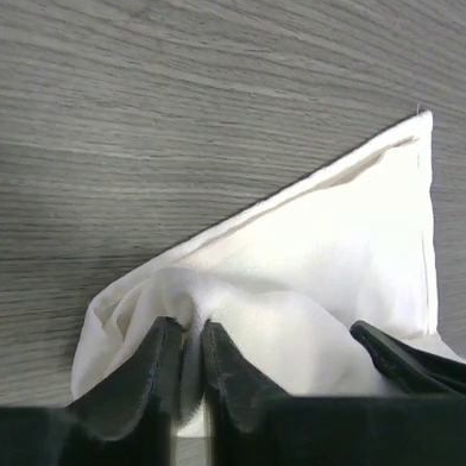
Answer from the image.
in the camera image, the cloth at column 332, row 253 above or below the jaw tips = above
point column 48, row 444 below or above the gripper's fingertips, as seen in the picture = below
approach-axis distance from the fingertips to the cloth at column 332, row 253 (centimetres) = 6.1
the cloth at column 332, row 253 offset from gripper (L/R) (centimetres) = right: 6.5
